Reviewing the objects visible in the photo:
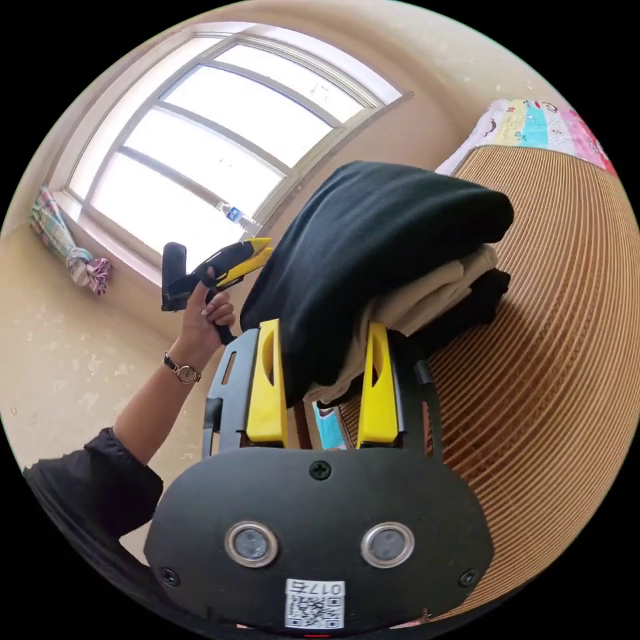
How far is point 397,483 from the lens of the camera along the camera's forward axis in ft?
0.13

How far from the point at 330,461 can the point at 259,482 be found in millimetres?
21

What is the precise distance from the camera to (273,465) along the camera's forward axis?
4.5 centimetres

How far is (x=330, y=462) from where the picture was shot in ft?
0.15

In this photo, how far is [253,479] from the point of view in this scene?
41mm

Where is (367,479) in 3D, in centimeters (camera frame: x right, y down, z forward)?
(1.4, 4.3, 4.1)

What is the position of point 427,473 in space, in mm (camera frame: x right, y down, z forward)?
(34, 44, 41)

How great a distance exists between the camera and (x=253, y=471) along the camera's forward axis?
0.04 metres

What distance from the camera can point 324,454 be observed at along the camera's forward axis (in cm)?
4.8

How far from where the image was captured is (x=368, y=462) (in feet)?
0.15

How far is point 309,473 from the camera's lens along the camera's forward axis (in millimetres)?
43

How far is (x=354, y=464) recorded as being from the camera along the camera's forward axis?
0.04m

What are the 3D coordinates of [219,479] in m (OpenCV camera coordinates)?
(-0.029, 0.045, 0.039)
